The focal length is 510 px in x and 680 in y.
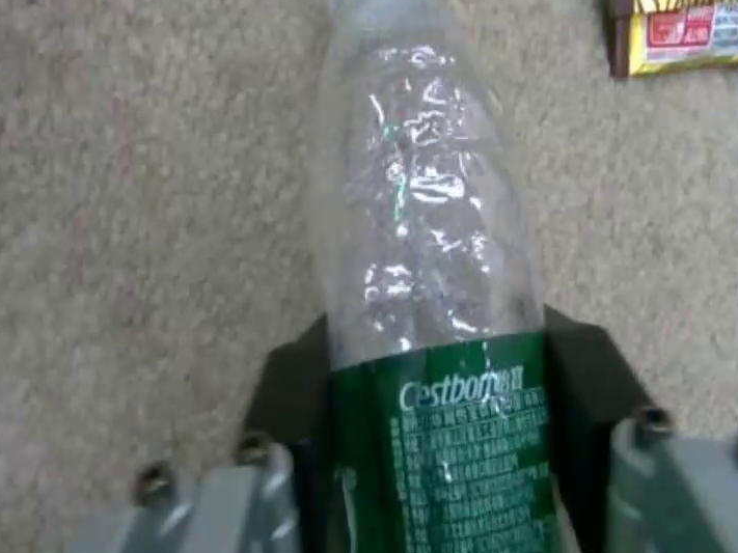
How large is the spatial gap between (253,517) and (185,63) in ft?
0.34

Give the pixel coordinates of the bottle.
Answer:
[430, 254]

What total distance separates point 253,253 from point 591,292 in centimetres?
11.7

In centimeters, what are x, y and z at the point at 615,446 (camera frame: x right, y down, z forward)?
(4.2, 2.2, 8.4)

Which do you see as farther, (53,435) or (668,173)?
(668,173)

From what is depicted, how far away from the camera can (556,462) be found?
104 millimetres

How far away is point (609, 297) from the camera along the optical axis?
0.595 ft

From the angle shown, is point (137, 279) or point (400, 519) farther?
point (137, 279)

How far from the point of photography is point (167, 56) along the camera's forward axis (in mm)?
142

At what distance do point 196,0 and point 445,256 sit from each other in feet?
0.32

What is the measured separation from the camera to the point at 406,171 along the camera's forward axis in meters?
0.11

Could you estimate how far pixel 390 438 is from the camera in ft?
0.32

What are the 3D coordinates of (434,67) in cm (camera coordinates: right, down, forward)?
(1.4, -3.4, 10.9)

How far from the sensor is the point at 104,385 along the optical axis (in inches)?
4.87

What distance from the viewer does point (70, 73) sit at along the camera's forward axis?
5.22 inches

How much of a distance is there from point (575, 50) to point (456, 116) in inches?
4.58

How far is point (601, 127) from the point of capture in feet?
0.64

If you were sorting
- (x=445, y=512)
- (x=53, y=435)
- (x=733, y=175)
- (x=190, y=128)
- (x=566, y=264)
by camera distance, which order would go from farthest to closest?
(x=733, y=175)
(x=566, y=264)
(x=190, y=128)
(x=53, y=435)
(x=445, y=512)
